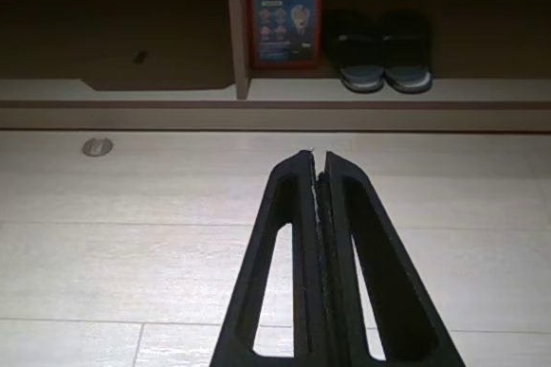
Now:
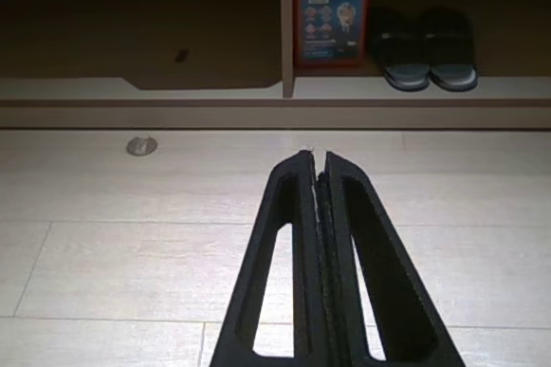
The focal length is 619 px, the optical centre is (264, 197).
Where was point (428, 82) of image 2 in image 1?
[382, 84]
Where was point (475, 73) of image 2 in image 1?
[430, 75]
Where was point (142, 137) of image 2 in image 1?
[98, 137]
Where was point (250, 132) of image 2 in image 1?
[205, 133]
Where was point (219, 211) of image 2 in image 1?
[167, 212]
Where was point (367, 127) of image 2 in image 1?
[322, 129]
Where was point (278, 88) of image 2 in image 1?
[232, 90]
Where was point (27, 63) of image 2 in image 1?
out of view
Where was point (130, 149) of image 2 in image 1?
[85, 150]
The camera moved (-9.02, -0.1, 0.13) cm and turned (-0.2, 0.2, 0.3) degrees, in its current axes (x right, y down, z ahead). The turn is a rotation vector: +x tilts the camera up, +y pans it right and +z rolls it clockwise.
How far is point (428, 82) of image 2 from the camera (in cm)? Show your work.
Match in image 1: (382, 84)
Lens distortion: small
With the camera's turn undone = (382, 84) rotated by (0.2, -0.2, -0.3) degrees = (379, 81)
Disparity in x = 379 − 428 = -49 px
Pixels from centre = 379 − 264 = 115 px
Depth = (focal length × move right − pixels from centre × move ahead) / disparity = (619 × (-9.02) − 115 × 0.13) / (-49) = (-5583.38 − 14.95) / (-49) = -5598.33 / (-49) = 114.3 cm
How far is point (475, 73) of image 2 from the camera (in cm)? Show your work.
Match in image 1: (430, 75)
Lens distortion: small
With the camera's turn undone = (430, 75) rotated by (0.2, -0.2, -0.3) degrees = (427, 72)
Disparity in x = 427 − 475 = -48 px
Pixels from centre = 427 − 264 = 163 px
Depth = (focal length × move right − pixels from centre × move ahead) / disparity = (619 × (-9.02) − 163 × 0.13) / (-48) = (-5583.38 − 21.19) / (-48) = -5604.57 / (-48) = 116.8 cm
